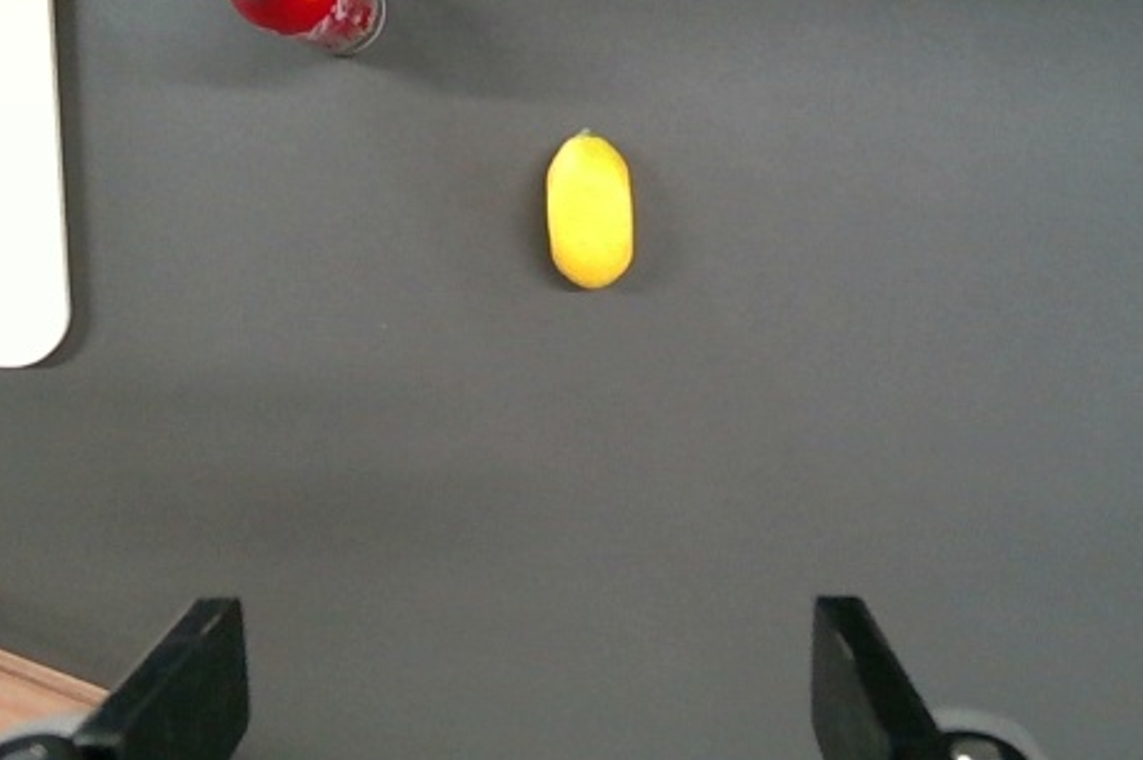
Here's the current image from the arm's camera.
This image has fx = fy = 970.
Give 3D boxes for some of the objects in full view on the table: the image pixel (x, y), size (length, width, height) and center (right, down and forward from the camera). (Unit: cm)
1. yellow lemon: [589, 193]; [8.2, 4.4, 4.5]; [0.8, -9.3, 52.8] cm

